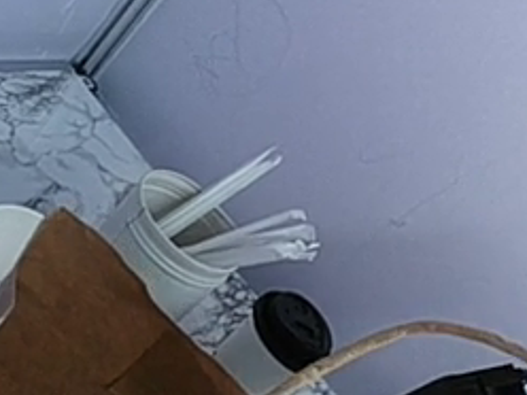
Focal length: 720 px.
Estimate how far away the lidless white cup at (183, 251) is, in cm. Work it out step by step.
Physical size: about 9.8 cm
Endpoints: (130, 194), (216, 286)
Size in the image = sqrt((216 - 130)^2 + (286 - 194)^2) = 126 px
Distance from the camera = focal length * physical size / size in the image = 720 * 9.8 / 126 = 56.0 cm
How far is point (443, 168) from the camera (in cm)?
79.7
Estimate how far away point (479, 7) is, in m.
0.736
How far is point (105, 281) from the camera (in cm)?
23.4
